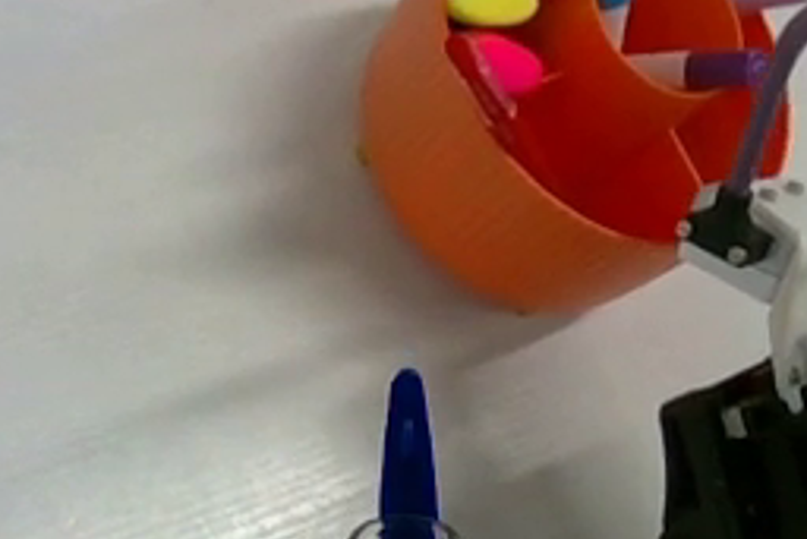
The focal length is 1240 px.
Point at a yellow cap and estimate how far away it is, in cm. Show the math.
Pixel: (496, 1)
Opposite edges: (446, 1), (537, 1)
Size in pixels = 537 - 446 = 91 px
Physical size: about 3.0 cm
Distance from the camera = focal length * physical size / size in pixels = 1240 * 3.0 / 91 = 40.9 cm
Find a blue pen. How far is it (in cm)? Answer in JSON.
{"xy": [408, 480], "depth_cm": 13.3}
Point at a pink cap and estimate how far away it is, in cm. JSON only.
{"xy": [509, 67], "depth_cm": 40.3}
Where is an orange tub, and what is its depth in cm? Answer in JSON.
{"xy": [477, 156], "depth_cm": 40.9}
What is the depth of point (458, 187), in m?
0.426
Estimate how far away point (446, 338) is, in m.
0.484
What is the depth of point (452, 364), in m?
0.482
